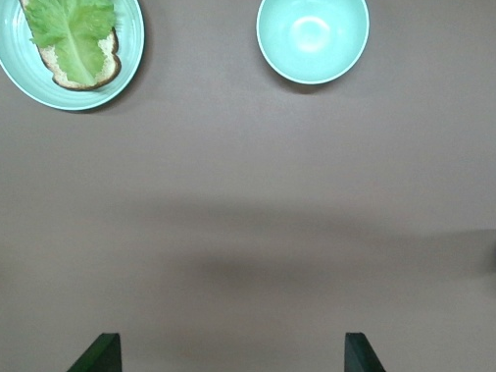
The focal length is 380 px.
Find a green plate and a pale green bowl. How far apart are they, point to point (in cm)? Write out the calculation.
Green plate: pixel (10, 31), depth ≈ 49.6 cm
Pale green bowl: pixel (312, 17), depth ≈ 48.9 cm
Offset in the image plane ≈ 39.7 cm
Depth offset = 49.6 − 48.9 = 0.7 cm
Distance = √(offset in the image plane² + depth offset²) = √(39.7² + 0.7²) = 39.7 cm
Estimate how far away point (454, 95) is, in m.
0.517
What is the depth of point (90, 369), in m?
0.124
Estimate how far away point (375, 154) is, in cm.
53.2
